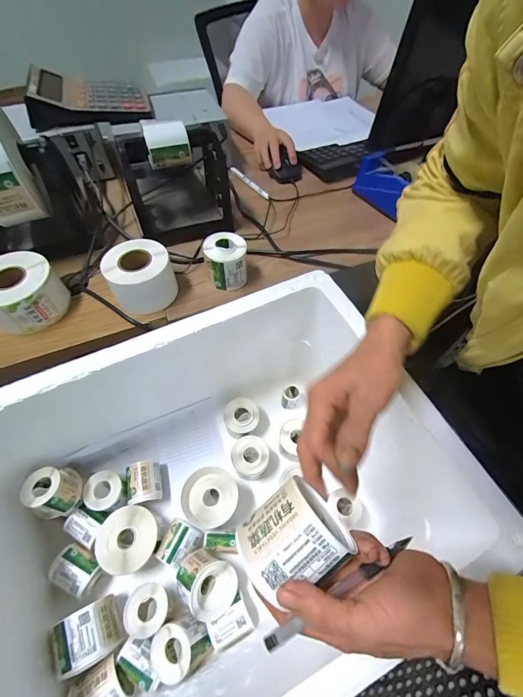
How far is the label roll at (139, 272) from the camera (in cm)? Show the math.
Endpoints: (127, 241), (150, 314)
True size ~ 10.7 cm
Size in pixels = sqrt((150 - 127)**2 + (314 - 241)**2) = 77 px
Focal length ~ 320 px
Depth = focal length * true size / size in pixels = 320 * 10.7 / 77 = 44.5 cm
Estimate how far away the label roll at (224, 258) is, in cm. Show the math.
Endpoints: (224, 232), (224, 290)
True size ~ 8.6 cm
Size in pixels = 290 - 232 = 58 px
Depth = focal length * true size / size in pixels = 320 * 8.6 / 58 = 47.4 cm
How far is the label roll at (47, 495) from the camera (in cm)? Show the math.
Endpoints: (19, 493), (82, 493)
True size ~ 9.6 cm
Size in pixels = 82 - 19 = 63 px
Depth = focal length * true size / size in pixels = 320 * 9.6 / 63 = 48.8 cm
